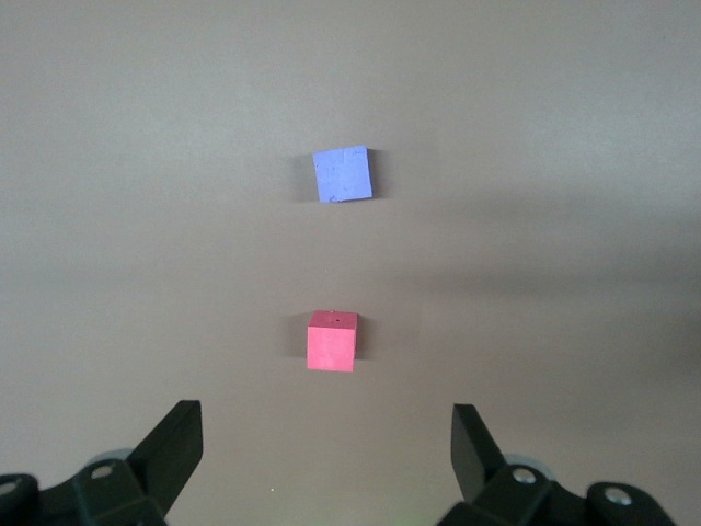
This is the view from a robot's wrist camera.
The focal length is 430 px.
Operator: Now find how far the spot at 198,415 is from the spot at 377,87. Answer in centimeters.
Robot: 47.1 centimeters
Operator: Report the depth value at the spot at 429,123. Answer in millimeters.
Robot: 530 millimeters
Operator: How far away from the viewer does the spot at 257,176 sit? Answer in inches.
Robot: 21.8 inches
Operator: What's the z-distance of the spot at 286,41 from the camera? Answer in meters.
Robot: 0.516 meters
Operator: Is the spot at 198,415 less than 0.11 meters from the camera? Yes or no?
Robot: No
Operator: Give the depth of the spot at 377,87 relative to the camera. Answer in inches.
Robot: 20.6 inches
